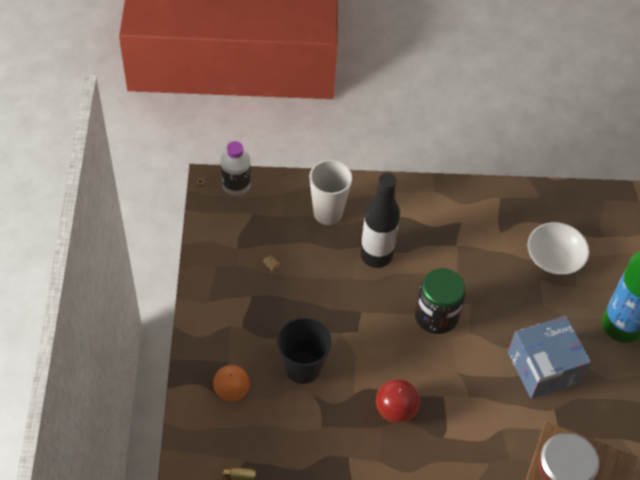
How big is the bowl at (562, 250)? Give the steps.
Real size ≈ 11.1 cm
Edges: (530, 234), (585, 262)
Apparent size = sqrt((585 - 530)^2 + (262 - 234)^2) = 62 px
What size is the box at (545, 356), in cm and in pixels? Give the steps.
Real size ≈ 11.9 cm
Edges: (515, 367), (581, 345)
Apparent size = sqrt((581 - 515)^2 + (367 - 345)^2) = 70 px
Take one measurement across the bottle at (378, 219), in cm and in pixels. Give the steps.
Real size ≈ 5.7 cm
Edges: (365, 218), (398, 222)
Apparent size = sqrt((398 - 365)^2 + (222 - 218)^2) = 33 px
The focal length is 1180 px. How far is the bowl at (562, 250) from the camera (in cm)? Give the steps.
Distance = focal length * real size / apparent size = 1180 * 11.1 / 62 = 211.3 cm
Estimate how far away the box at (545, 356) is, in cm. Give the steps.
Distance = focal length * real size / apparent size = 1180 * 11.9 / 70 = 200.6 cm
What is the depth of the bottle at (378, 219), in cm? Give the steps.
Distance = focal length * real size / apparent size = 1180 * 5.7 / 33 = 203.8 cm
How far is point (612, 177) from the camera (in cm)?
311.2
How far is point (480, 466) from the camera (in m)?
1.94
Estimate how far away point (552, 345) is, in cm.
197.7
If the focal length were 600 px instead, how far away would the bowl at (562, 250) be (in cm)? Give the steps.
Distance = focal length * real size / apparent size = 600 * 11.1 / 62 = 107.4 cm
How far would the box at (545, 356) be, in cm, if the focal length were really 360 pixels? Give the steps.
Distance = focal length * real size / apparent size = 360 * 11.9 / 70 = 61.2 cm
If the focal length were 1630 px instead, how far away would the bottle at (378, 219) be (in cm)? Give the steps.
Distance = focal length * real size / apparent size = 1630 * 5.7 / 33 = 281.5 cm
